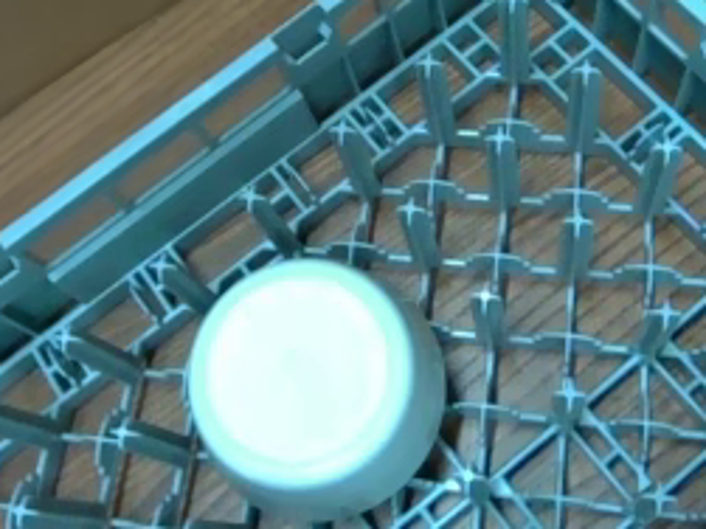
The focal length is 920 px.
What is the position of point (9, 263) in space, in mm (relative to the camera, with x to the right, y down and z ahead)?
(-164, -1, 443)

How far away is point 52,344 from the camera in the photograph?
1.636 feet

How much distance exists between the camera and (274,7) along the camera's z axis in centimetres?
56.4

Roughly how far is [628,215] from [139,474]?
28.5cm

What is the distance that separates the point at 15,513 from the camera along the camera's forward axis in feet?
1.535

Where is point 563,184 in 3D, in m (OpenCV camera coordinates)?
(0.114, -0.044, 0.487)

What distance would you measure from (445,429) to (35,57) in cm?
33.0

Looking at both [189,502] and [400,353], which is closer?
[400,353]

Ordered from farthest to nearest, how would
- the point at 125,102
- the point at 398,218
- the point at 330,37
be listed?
1. the point at 125,102
2. the point at 398,218
3. the point at 330,37

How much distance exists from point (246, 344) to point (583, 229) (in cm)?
17.3

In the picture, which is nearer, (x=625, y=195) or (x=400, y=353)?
(x=400, y=353)

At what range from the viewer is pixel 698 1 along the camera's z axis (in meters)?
0.400

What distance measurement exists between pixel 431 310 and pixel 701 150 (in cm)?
16.4

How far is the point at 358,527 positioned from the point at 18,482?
0.181 m

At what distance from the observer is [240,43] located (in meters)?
0.560

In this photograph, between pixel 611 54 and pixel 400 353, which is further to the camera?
pixel 611 54

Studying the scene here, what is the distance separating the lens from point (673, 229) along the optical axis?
467 mm

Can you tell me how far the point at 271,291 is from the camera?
402mm

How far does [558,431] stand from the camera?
443 millimetres

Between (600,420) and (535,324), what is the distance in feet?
0.185

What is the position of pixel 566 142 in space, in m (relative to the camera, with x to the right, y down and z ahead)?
(0.116, -0.066, 0.486)

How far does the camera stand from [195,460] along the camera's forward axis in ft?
1.563

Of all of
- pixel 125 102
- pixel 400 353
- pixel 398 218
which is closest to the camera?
pixel 400 353
